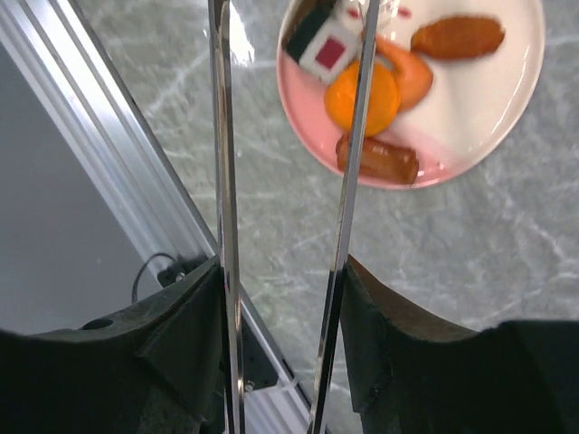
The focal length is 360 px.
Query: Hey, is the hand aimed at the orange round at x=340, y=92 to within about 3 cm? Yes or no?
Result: No.
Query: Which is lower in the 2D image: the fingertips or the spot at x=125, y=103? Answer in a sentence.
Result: In the 2D image, the fingertips appear lower than the spot at x=125, y=103.
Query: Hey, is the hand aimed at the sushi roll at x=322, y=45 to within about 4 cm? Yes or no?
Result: Yes.
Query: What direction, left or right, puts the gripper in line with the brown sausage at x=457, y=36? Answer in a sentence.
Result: The brown sausage at x=457, y=36 is positioned to the gripper's right.
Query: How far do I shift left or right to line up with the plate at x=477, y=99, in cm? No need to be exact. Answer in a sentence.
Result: The sideways correction needed to align the end effector with the plate at x=477, y=99 is 16 cm right.
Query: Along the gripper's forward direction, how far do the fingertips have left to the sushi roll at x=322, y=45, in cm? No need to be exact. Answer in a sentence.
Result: Only counting the approach direction, the sushi roll at x=322, y=45 is forward of the fingertip plane by 18 cm.
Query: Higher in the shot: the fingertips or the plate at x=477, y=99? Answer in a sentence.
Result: The plate at x=477, y=99 is higher in the shot.
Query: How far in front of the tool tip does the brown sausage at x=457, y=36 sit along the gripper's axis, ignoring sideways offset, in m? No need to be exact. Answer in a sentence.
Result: Along the gripper's pointing direction, the brown sausage at x=457, y=36 lies ahead of the fingertips by 0.20 m.
